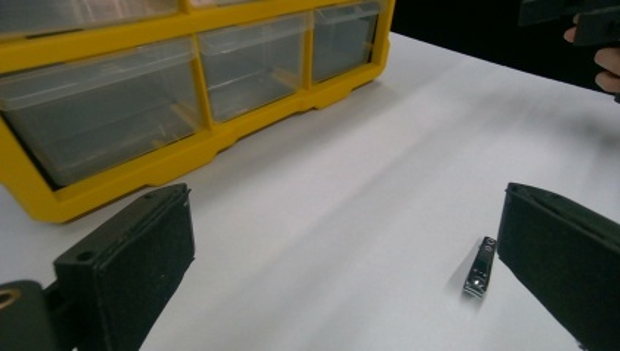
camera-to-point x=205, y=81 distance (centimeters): 25.2
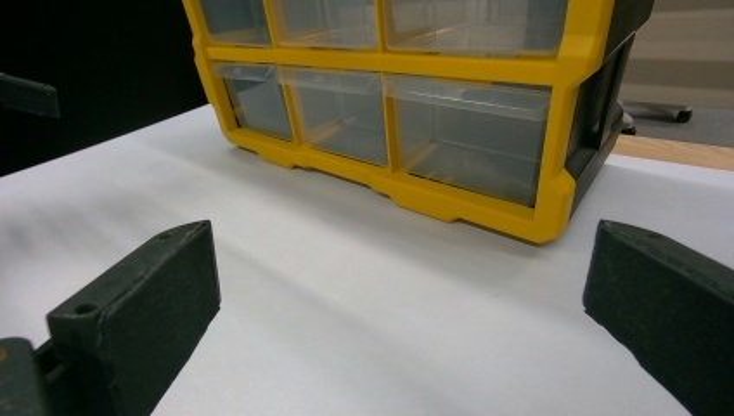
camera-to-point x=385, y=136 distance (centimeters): 29.7
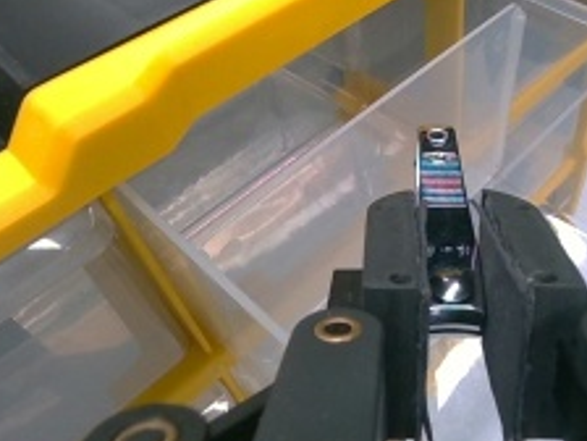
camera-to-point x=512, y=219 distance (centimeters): 8.8
